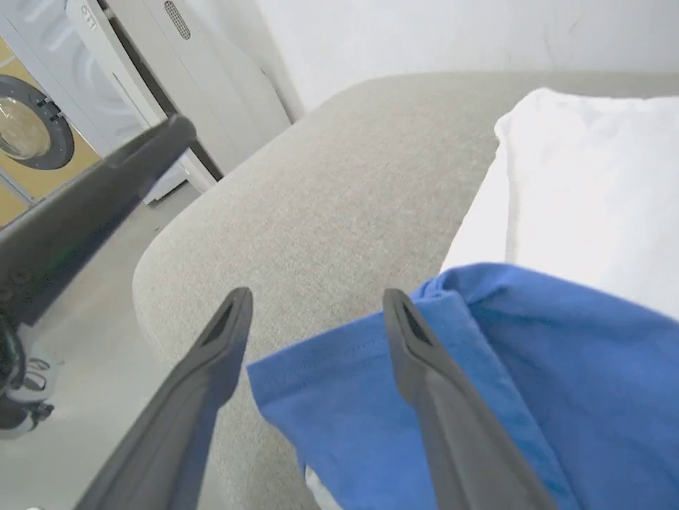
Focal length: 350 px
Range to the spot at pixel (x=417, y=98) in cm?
40.2cm
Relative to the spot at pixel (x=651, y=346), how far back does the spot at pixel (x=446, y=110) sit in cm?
24.7cm
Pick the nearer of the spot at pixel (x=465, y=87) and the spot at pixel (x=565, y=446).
The spot at pixel (x=565, y=446)
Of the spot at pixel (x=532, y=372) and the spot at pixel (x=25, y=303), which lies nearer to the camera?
The spot at pixel (x=25, y=303)
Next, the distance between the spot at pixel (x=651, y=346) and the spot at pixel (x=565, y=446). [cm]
4.2cm
